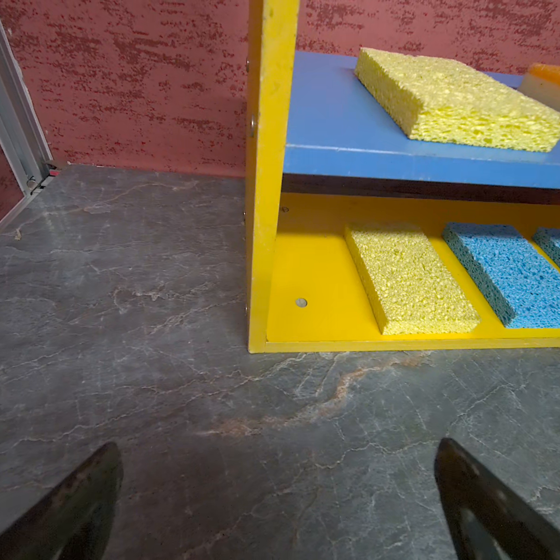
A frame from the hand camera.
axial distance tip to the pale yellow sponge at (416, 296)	0.154m.
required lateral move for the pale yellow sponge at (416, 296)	Right.
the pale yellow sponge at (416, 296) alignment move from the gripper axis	Right by 0.109m, down by 0.037m.
